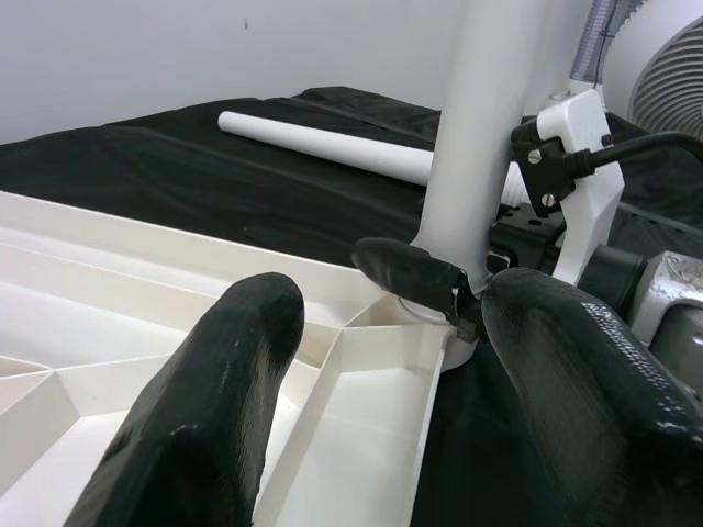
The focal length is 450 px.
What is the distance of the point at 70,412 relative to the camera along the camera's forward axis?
21.3 centimetres

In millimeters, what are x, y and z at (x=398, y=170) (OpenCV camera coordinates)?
(47, -99, 480)

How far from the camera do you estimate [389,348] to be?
0.251 meters

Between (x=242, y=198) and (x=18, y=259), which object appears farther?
(x=242, y=198)

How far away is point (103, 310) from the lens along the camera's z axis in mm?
282

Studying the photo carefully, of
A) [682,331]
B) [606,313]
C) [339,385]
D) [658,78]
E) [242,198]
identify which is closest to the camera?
[606,313]

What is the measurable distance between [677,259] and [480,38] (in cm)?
12.7

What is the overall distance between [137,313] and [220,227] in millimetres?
155

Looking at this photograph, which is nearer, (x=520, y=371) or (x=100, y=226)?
(x=520, y=371)

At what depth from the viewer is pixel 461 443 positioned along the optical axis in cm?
22.5

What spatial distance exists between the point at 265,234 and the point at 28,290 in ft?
0.605

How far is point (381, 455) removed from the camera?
210mm

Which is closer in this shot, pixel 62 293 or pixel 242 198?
pixel 62 293

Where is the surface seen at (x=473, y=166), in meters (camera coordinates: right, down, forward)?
(0.056, -0.046, 0.211)

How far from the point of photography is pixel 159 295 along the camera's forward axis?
0.268 metres

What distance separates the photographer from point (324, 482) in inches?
7.71

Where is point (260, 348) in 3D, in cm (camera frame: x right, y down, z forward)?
(-1.5, 1.4, 7.2)

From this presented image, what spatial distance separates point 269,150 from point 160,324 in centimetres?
35.6

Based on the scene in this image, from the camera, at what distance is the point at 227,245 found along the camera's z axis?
0.967ft

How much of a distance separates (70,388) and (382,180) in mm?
373

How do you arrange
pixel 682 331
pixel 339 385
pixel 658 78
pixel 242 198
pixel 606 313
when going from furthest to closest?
pixel 658 78 > pixel 242 198 > pixel 339 385 > pixel 682 331 > pixel 606 313

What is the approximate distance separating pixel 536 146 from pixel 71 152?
1.677ft

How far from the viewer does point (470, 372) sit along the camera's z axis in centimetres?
26.2
